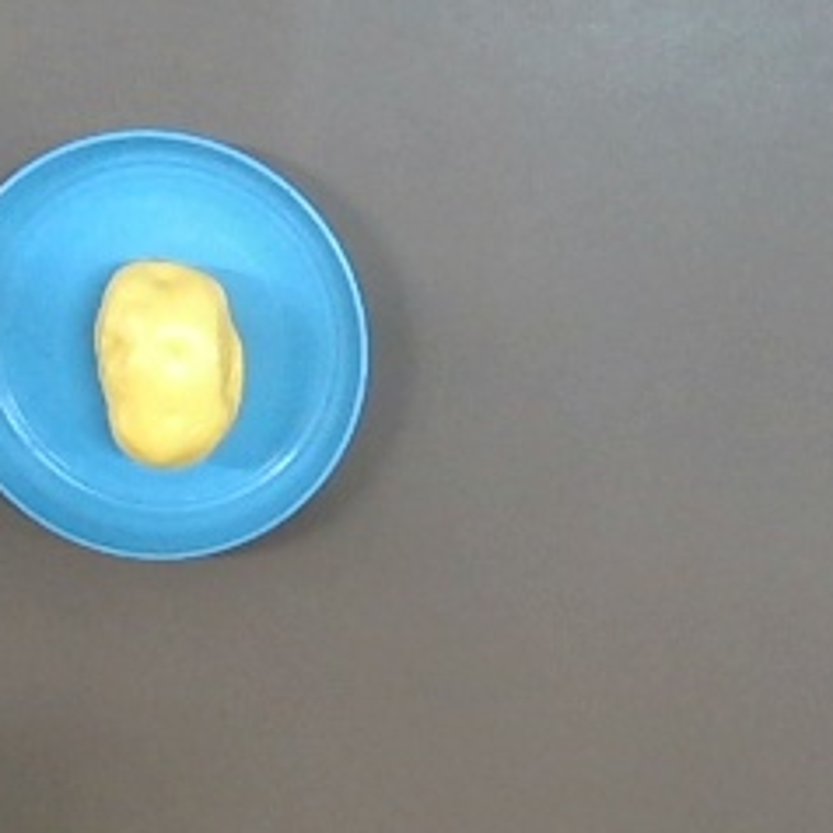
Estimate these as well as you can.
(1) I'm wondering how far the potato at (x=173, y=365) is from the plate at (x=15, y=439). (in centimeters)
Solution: Approx. 11 cm
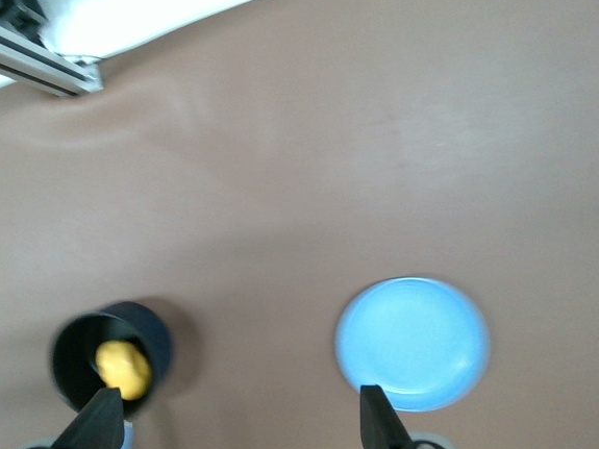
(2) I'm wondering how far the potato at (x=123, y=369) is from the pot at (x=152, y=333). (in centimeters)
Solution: Approx. 7 cm
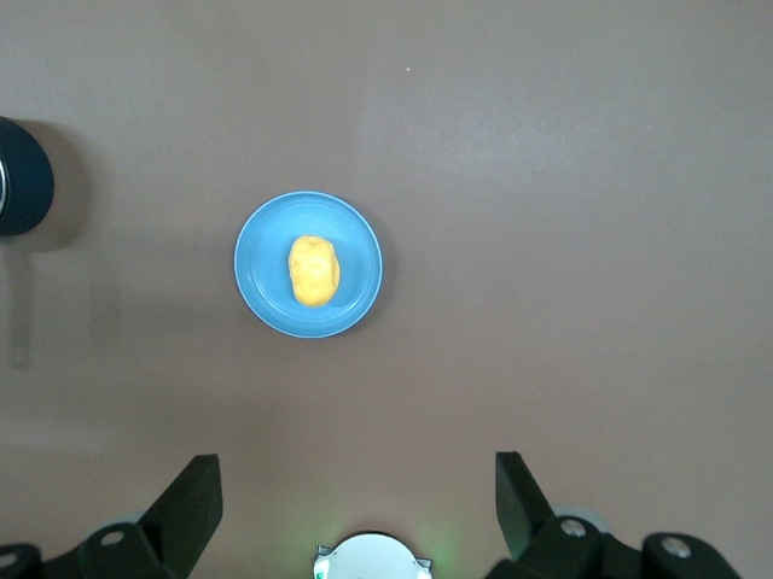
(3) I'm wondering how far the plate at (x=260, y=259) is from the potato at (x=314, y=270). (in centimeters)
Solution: Approx. 10 cm
